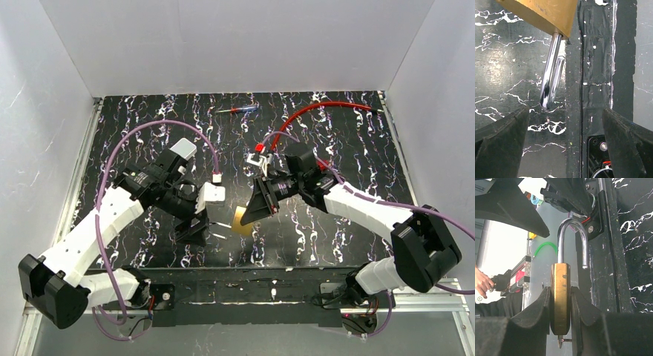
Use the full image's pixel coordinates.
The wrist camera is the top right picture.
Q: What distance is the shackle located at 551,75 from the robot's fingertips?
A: 4.3 cm
